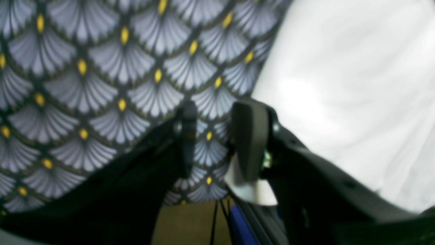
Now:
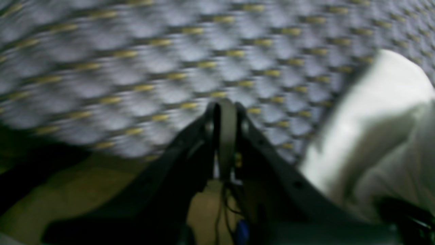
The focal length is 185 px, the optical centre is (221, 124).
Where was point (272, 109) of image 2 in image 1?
[148, 91]
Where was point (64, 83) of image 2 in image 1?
out of view
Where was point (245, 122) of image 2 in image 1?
on the gripper
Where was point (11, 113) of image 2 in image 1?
out of view
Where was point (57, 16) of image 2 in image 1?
out of view
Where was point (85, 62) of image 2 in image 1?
out of view
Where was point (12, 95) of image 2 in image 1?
out of view
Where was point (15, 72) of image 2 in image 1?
out of view
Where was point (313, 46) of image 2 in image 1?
out of view
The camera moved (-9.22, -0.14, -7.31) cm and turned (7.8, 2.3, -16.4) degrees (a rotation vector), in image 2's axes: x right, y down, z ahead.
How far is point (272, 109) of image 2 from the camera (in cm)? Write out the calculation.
Same point in image 1: (148, 91)
Lens distortion: small
Without the rotation = (148, 91) rotated by (-7.8, -2.3, 16.4) degrees = (150, 96)
Disparity in x = 150 − 272 = -122 px
Pixels from centre = 150 − 221 = -71 px
Depth = (focal length × move right − pixels from centre × move ahead) ÷ disparity = (185 × (-9.22) − (-71) × (-7.31)) ÷ (-122) = (-1705.7 − 519.01) ÷ (-122) = -2224.71 ÷ (-122) = 18.2 cm
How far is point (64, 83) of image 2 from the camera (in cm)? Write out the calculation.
Same point in image 1: out of view, so can't triangulate
Depth by eye ≈ 13.6 cm
